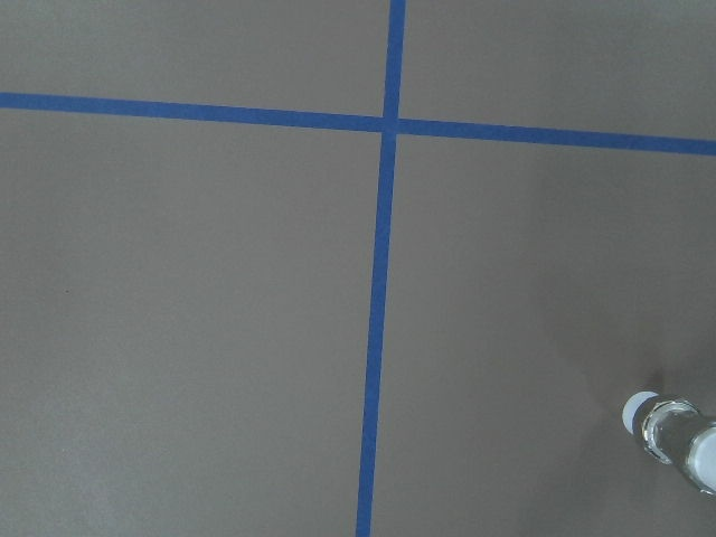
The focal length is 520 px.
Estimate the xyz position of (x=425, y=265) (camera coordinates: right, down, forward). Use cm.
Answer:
(4.6, -0.4, 35.4)

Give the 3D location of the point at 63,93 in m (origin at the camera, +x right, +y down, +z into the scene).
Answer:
(-0.195, -0.118, 0.343)

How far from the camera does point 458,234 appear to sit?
0.353 m

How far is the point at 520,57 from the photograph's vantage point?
34.5cm

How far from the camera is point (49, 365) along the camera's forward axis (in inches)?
13.96

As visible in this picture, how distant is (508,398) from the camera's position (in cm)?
36.1

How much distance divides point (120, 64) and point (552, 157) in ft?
0.964

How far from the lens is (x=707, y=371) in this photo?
36.2 cm

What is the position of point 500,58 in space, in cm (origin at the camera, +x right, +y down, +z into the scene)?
(9.5, -14.1, 34.5)

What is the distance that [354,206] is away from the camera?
350mm

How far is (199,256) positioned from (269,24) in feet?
0.527

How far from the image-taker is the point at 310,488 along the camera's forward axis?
363 mm

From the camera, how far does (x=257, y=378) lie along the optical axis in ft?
1.172

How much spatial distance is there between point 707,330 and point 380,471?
248 millimetres

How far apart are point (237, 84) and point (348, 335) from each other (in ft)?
0.601

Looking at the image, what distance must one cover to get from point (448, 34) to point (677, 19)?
15.5 centimetres

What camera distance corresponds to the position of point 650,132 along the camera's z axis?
1.149 ft

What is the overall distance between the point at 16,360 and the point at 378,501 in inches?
10.56
